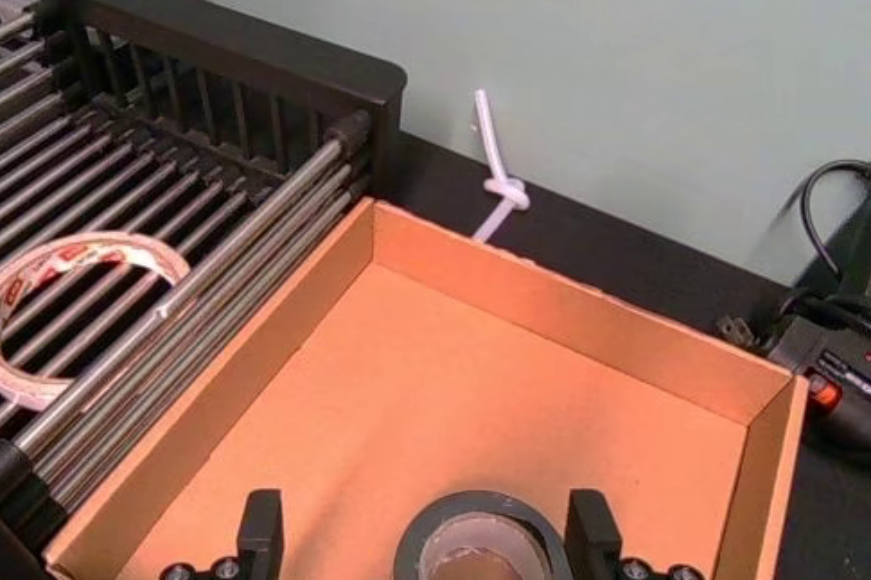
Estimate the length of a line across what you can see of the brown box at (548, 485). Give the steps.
Actual span ≈ 20.9 cm
Endpoints: (169, 410), (780, 532)
Span in the image = √((780 - 169)² + (532 - 410)²) = 623 px
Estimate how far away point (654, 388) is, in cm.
31.0
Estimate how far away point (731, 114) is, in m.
0.323
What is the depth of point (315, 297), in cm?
30.8
